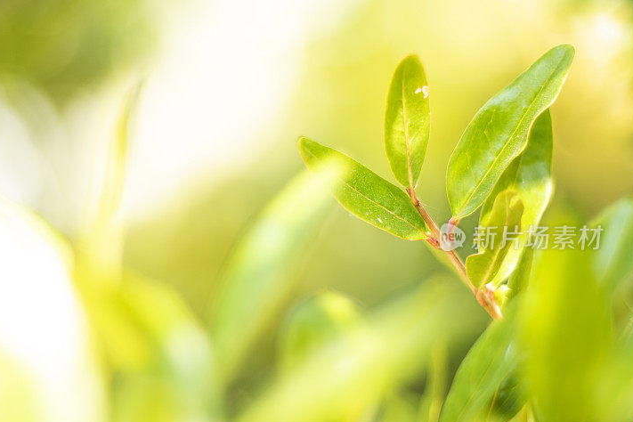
Question: Check whether the green plant sprig at pixel x=472, y=170 measures more than 100 millimeters from side to side. Yes or no?
Answer: No

Question: Compare the plant stem at pixel x=460, y=265 with the out-of-focus leaf at pixel x=352, y=373: which one is closer to the camera?
Answer: Going with the out-of-focus leaf.

Question: Can I get the width of the plant stem at pixel x=460, y=265? Roughly is fine.
Answer: Around 2 millimeters, I'd say.

